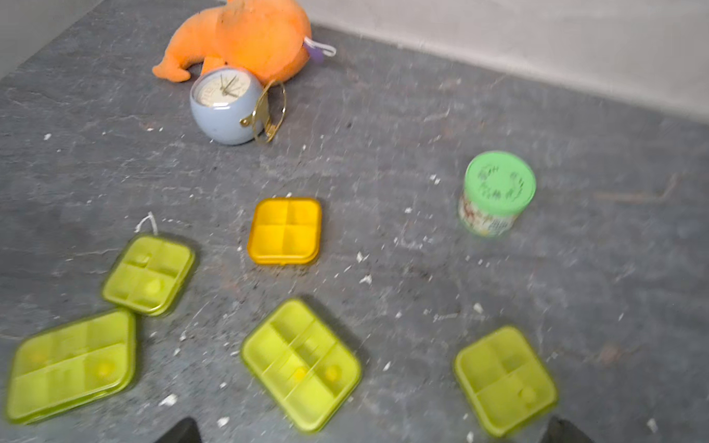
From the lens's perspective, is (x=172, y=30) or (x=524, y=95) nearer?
(x=524, y=95)

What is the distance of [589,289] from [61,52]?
789 mm

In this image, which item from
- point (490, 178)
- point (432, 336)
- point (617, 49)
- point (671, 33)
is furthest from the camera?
point (617, 49)

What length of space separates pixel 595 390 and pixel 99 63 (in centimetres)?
74.3

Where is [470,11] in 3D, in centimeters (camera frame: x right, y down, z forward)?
(16.8, -28.2, 50.2)

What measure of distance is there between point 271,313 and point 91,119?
1.232 feet

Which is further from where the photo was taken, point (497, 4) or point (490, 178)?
point (497, 4)

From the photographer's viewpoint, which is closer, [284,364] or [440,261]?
[284,364]

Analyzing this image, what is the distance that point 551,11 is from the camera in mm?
452

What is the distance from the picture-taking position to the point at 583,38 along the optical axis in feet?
1.498

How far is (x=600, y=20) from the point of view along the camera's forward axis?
432 millimetres

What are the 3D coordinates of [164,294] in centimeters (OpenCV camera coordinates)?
(-17.5, 6.4, 33.7)

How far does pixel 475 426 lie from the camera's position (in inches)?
11.01

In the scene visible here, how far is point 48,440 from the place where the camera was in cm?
30.0

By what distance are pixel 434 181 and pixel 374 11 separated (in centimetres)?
31.3

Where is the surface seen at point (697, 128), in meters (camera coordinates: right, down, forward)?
(0.448, -0.114, 0.428)

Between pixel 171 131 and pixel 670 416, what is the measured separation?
0.606 meters

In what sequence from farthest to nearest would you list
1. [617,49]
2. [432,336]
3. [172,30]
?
[172,30], [617,49], [432,336]

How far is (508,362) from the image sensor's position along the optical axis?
0.285 meters

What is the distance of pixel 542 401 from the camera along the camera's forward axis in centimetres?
26.7

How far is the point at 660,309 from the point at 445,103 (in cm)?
33.0

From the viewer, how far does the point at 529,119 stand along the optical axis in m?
0.452

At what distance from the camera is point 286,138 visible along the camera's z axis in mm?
458
